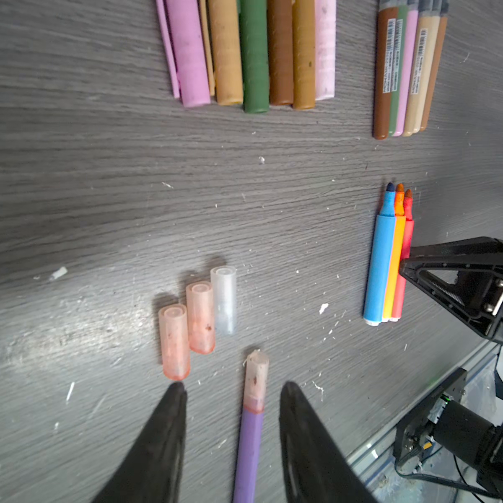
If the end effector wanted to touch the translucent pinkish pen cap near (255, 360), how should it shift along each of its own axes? right by 0.7 inches; down by 2.7 inches; forward by 3.0 inches
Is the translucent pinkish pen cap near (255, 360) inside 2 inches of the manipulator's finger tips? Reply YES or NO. NO
